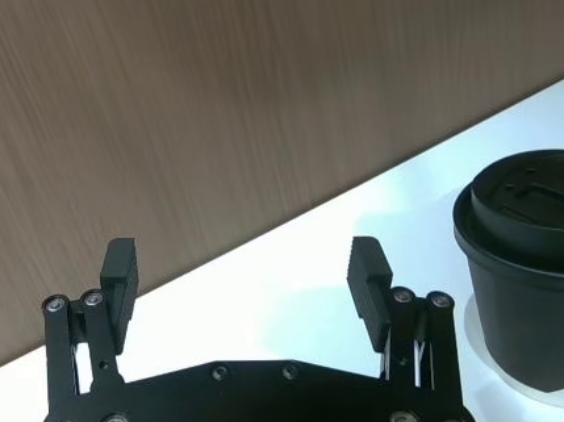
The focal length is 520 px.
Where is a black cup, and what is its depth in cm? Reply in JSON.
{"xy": [551, 221], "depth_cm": 21.7}
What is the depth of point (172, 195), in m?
0.404
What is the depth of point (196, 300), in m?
0.397
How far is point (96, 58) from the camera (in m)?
0.349
